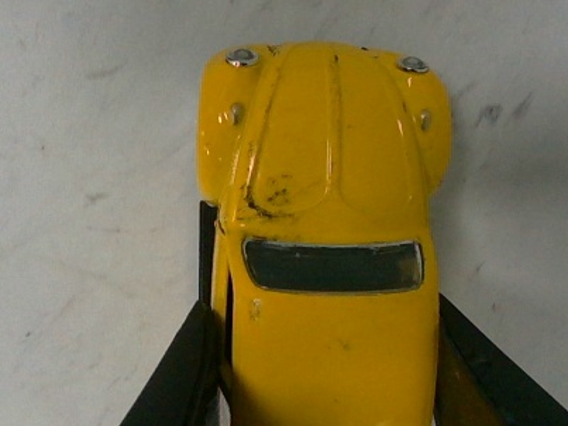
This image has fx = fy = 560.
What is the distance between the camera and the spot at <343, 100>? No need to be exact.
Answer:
It's about 0.09 meters away.
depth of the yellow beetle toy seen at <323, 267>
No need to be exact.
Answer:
The yellow beetle toy seen at <323, 267> sits about 0.09 meters away.
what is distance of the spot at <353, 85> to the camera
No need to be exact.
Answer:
I'd estimate 0.09 meters.
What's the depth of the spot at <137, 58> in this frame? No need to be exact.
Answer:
It's 0.11 meters away.
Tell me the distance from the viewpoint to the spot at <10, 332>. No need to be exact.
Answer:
0.12 meters from the camera.
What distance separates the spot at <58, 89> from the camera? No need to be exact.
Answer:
0.11 meters.
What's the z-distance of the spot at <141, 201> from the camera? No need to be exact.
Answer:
Somewhere near 0.12 meters.
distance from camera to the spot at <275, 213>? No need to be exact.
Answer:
Looks like 0.09 meters.
